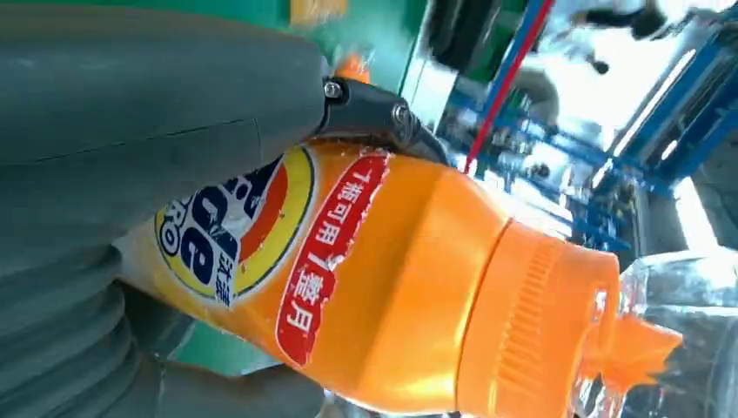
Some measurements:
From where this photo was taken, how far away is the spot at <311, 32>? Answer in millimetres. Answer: 452mm.
